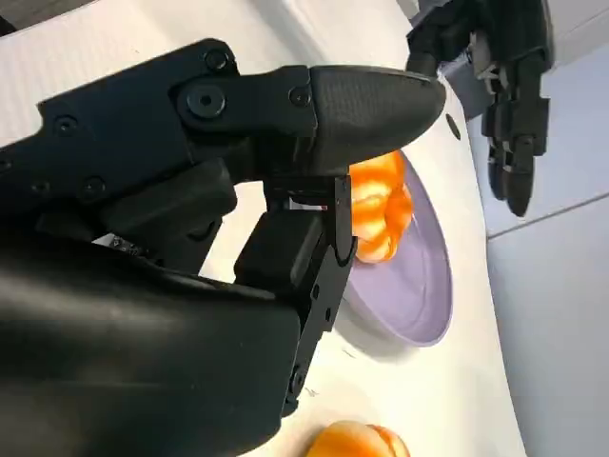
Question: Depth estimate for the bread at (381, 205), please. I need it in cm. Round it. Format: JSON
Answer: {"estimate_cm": 25}

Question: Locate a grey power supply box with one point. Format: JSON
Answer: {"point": null}

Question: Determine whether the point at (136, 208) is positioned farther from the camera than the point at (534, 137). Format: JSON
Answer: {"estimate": false}

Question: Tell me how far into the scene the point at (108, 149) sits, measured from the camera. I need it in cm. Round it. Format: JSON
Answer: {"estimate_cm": 6}

